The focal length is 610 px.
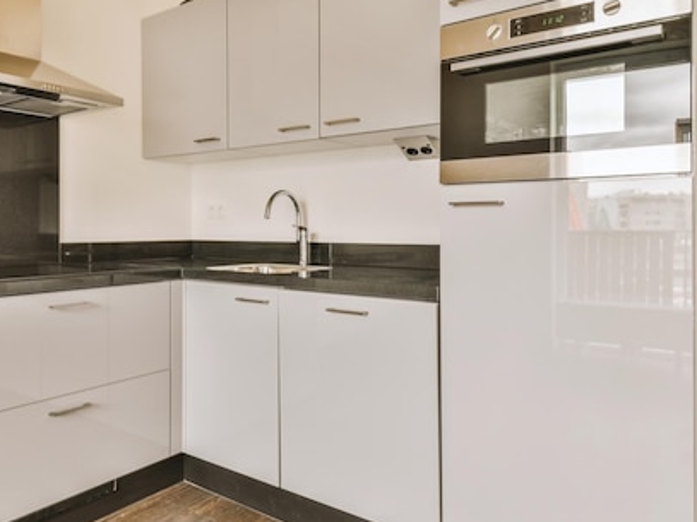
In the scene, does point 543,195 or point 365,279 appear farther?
point 365,279

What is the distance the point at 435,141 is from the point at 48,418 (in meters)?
1.71

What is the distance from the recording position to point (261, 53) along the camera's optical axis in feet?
8.44

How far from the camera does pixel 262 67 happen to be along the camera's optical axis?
2.57 meters

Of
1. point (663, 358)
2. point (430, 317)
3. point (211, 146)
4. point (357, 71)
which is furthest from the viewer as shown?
point (211, 146)

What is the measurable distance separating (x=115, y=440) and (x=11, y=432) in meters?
0.44

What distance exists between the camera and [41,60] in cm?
237

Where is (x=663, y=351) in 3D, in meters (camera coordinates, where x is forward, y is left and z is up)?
(1.57, -0.75, -0.22)

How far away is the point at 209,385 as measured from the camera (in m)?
2.45

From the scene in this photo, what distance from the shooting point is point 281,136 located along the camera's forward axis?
8.31 ft

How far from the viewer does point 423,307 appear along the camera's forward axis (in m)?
1.91

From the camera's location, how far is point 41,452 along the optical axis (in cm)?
197

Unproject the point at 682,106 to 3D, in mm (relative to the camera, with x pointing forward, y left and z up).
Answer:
(1543, -777, 363)

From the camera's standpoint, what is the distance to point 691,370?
1.55m

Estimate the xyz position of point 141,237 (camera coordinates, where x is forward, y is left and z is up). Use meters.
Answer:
(3.04, 1.06, 0.12)

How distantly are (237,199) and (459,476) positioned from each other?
72.2 inches

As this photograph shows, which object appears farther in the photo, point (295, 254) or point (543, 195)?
point (295, 254)

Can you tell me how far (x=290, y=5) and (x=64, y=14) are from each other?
1051mm

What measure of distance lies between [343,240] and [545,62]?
1.28 m

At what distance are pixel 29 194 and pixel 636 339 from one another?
231cm

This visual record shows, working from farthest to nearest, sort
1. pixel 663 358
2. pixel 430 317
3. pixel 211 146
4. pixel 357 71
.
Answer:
pixel 211 146
pixel 357 71
pixel 430 317
pixel 663 358

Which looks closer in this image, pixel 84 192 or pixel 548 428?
pixel 548 428

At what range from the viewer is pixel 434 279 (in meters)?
2.13
